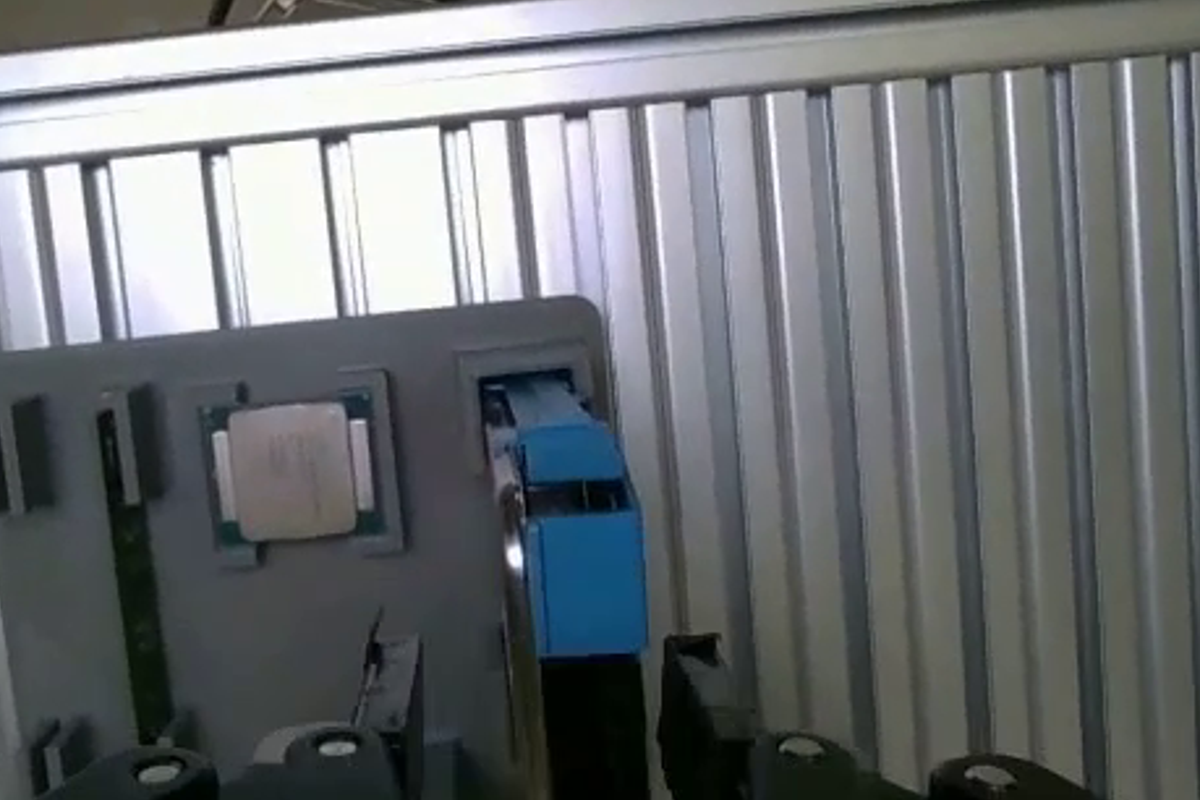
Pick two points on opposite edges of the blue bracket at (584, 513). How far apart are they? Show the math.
Actual size ≈ 2.1 cm
Endpoints: (523, 526), (636, 503)
Size in the image = √((636 − 523)² + (526 − 503)²) = 115 px
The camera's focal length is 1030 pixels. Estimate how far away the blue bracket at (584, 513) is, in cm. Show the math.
Distance = focal length × actual size / size in the image = 1030 × 2.1 / 115 = 18.8 cm
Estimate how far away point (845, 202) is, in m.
0.338
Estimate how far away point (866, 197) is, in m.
0.338
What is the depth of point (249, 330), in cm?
33.3
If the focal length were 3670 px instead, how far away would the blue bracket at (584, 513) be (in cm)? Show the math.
Distance = focal length × actual size / size in the image = 3670 × 2.1 / 115 = 67.0 cm
